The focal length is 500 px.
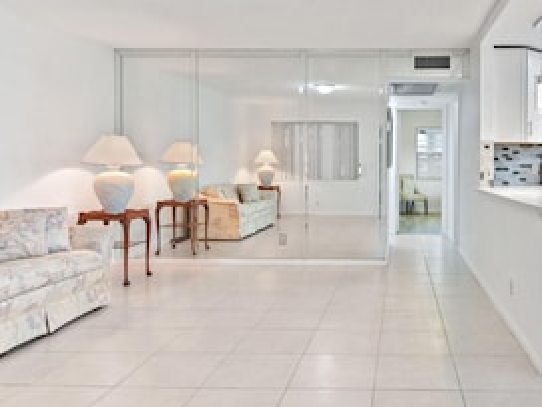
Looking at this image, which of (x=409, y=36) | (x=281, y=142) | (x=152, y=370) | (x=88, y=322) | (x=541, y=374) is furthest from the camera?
(x=281, y=142)

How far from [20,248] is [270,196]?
314cm

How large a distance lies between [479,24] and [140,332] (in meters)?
3.85

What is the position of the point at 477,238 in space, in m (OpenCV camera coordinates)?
(2.09, 0.35, 4.70)

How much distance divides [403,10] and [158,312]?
10.5ft

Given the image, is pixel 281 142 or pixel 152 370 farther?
pixel 281 142

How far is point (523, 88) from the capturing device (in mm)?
4503

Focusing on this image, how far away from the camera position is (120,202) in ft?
17.6

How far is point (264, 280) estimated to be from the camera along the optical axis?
5.29 meters

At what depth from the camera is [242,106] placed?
6.32 m

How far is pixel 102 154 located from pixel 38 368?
260 centimetres

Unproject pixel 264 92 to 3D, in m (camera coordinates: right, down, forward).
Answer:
(-0.02, -1.37, 6.19)

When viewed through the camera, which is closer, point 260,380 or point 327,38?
point 260,380

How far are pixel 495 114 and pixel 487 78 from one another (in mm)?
370

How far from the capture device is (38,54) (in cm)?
517

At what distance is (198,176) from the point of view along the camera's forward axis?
6.38m

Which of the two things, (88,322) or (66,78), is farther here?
(66,78)

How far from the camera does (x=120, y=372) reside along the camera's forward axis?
3.16m

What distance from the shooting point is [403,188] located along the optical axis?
1028 cm

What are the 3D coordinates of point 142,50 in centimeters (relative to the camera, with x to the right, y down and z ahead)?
(-143, -184, 631)

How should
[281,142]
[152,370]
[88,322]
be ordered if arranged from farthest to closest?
[281,142], [88,322], [152,370]

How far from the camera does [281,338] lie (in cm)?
350

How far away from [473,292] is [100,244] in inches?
127
